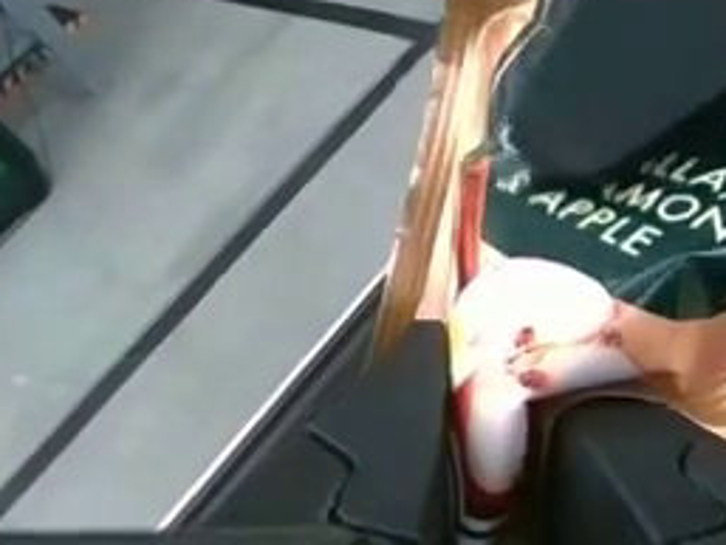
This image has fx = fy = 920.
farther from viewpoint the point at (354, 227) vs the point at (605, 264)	The point at (354, 227).
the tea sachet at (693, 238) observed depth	87 mm.
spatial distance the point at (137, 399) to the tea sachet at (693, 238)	2009 mm.
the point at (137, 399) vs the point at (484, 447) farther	The point at (137, 399).
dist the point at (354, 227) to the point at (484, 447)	1914 mm.
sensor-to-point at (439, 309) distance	102 mm.
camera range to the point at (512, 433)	86 mm.
